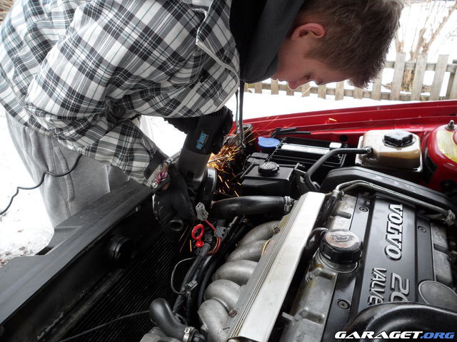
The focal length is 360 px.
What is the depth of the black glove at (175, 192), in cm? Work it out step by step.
Edge pixels: (170, 165), (190, 222)
Actual span ≈ 14.7 cm
Span in pixels = √((190 - 170)² + (222 - 165)²) = 60 px
Depth = focal length × actual span / span in pixels = 360 × 14.7 / 60 = 88.2 cm
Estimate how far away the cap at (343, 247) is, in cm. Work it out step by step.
Edge pixels: (319, 247), (362, 247)
Actual span ≈ 7.4 cm
Span in pixels = 362 - 319 = 43 px
Depth = focal length × actual span / span in pixels = 360 × 7.4 / 43 = 62.0 cm
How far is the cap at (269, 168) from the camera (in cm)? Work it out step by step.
Edge pixels: (257, 168), (279, 168)
Actual span ≈ 5.5 cm
Span in pixels = 279 - 257 = 22 px
Depth = focal length × actual span / span in pixels = 360 × 5.5 / 22 = 90.0 cm
